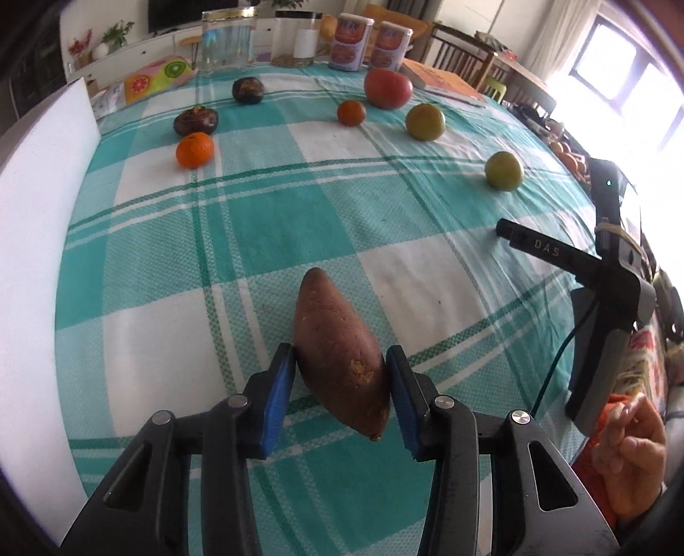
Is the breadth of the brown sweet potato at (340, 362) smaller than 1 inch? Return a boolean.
False

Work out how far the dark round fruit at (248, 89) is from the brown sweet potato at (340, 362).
12.5 inches.

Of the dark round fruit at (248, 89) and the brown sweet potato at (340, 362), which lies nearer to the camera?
The brown sweet potato.

